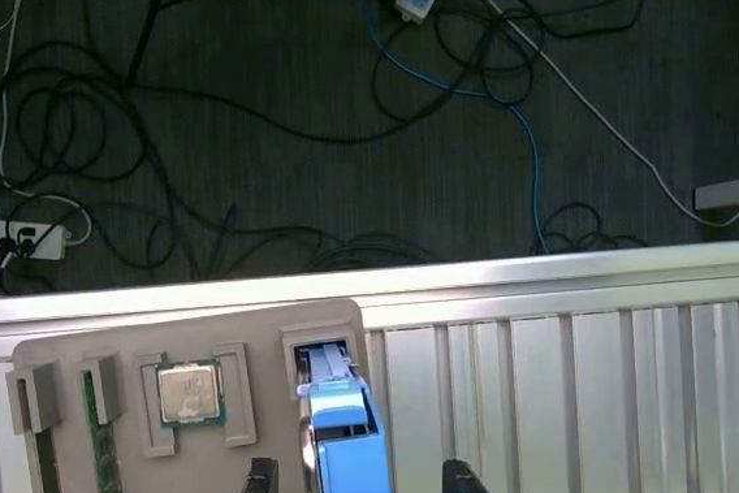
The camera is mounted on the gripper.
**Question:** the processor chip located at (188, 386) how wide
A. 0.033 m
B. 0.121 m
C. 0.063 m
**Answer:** A

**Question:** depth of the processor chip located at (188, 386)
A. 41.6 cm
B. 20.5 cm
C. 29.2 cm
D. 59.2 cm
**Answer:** C

